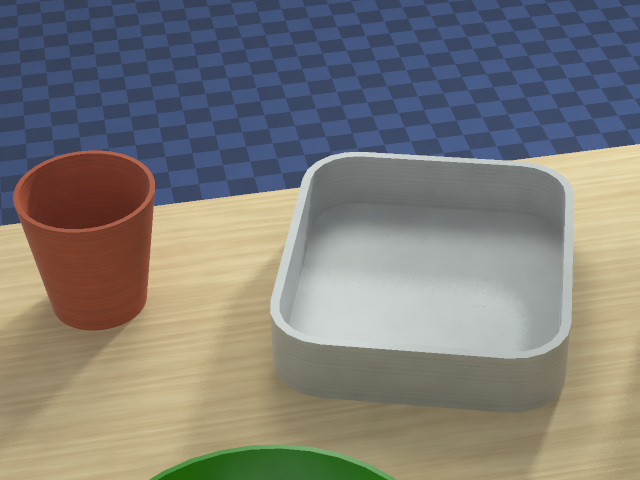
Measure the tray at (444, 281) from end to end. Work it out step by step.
Real size ≈ 16.8 cm
Endpoints: (279, 268), (571, 291)
Apparent size = √((571 − 279)² + (291 − 268)²) = 293 px
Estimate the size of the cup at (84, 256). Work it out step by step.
Real size ≈ 10.6 cm
Endpoints: (84, 151), (84, 329)
Apparent size = 329 − 151 = 178 px
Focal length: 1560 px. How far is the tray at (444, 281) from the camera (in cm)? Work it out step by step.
Depth = focal length × real size / apparent size = 1560 × 16.8 / 293 = 89.4 cm
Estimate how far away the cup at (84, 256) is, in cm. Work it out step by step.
Depth = focal length × real size / apparent size = 1560 × 10.6 / 178 = 92.9 cm
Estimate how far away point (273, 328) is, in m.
0.88
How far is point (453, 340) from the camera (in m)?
0.91
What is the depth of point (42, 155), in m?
2.32
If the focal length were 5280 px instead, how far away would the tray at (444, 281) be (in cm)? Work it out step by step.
Depth = focal length × real size / apparent size = 5280 × 16.8 / 293 = 302.7 cm
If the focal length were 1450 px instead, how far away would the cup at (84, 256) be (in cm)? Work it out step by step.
Depth = focal length × real size / apparent size = 1450 × 10.6 / 178 = 86.3 cm
